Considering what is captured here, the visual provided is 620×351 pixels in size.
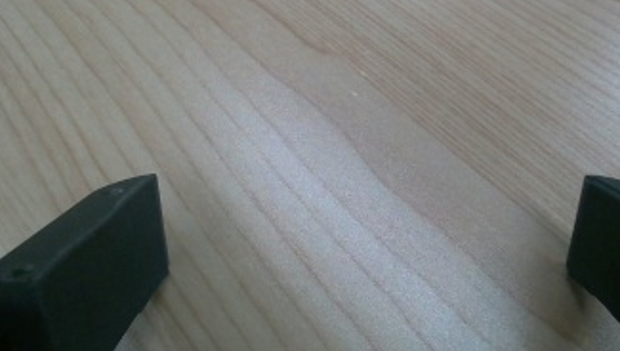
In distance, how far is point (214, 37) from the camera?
0.127 metres

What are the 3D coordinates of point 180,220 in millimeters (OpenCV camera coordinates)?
(-31, 11, 103)

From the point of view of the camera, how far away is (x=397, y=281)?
9.4 centimetres

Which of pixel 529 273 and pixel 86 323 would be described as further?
pixel 529 273

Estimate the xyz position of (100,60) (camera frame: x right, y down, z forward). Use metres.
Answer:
(-0.063, -0.035, 0.126)

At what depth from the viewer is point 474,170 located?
10.5 centimetres

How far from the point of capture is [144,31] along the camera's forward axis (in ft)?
0.426

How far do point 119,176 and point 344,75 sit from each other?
6.7cm

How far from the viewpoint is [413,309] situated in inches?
3.59

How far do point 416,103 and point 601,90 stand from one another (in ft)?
0.177

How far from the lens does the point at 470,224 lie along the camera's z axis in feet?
0.324

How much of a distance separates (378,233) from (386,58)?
0.177 ft

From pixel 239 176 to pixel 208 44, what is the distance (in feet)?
0.151

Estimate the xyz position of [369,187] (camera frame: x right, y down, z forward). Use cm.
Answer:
(1.5, 0.3, 10.4)

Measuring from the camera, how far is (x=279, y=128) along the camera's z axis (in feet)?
0.369

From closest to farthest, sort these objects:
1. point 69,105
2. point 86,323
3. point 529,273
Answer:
point 86,323
point 529,273
point 69,105

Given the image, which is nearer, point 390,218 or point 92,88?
point 390,218

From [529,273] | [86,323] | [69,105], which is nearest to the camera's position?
[86,323]

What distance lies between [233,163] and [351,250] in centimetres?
3.8

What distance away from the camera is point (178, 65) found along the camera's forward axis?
0.123 metres

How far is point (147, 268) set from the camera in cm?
7.9

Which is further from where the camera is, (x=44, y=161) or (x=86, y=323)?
(x=44, y=161)

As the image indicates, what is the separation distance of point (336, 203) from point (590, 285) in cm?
5.6
